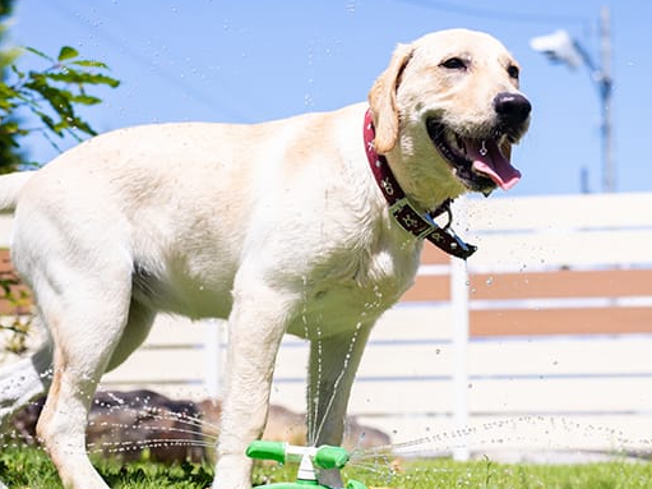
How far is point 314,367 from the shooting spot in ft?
13.0

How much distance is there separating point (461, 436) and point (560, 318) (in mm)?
1332

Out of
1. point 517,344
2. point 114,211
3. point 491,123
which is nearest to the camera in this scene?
point 491,123

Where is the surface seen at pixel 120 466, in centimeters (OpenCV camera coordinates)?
(-101, 109, 514)

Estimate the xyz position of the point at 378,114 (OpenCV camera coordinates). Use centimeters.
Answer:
(17, -43, 346)

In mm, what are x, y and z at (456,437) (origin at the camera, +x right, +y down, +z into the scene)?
(986, 1460, 7970)

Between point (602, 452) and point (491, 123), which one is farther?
point (602, 452)

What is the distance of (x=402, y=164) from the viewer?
11.5 feet

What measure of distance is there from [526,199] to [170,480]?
487 cm

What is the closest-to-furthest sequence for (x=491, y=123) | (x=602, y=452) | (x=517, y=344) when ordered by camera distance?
(x=491, y=123) → (x=602, y=452) → (x=517, y=344)

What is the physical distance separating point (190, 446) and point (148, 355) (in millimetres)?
2560

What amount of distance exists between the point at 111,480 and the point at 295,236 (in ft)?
4.75

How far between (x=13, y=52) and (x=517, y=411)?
8009mm

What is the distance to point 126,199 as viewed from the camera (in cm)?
389

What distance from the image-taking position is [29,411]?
6.59 m

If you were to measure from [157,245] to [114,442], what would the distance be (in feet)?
9.59

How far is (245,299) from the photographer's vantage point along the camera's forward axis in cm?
345

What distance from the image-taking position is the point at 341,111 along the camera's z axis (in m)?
3.82

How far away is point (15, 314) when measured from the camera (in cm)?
737

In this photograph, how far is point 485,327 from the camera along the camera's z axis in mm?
8606

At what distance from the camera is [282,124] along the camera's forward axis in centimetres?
398

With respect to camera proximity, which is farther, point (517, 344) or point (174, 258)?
point (517, 344)

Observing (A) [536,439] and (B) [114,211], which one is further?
(A) [536,439]
